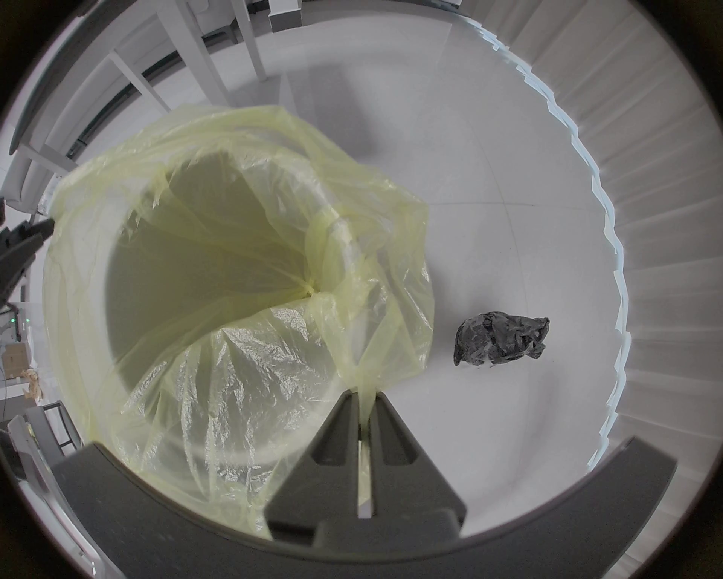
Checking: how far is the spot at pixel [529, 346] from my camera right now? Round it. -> 19 cm
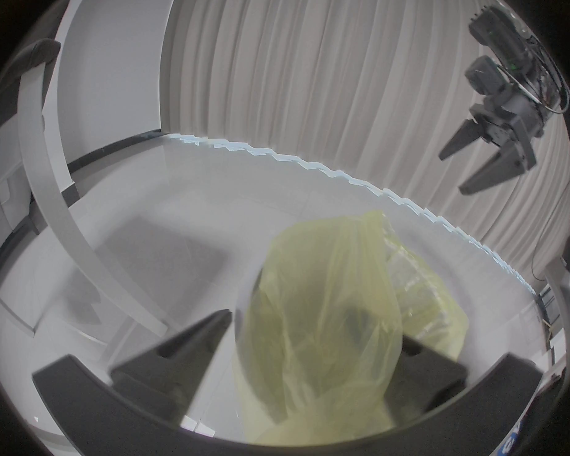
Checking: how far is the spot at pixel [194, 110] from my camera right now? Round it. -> 112 cm
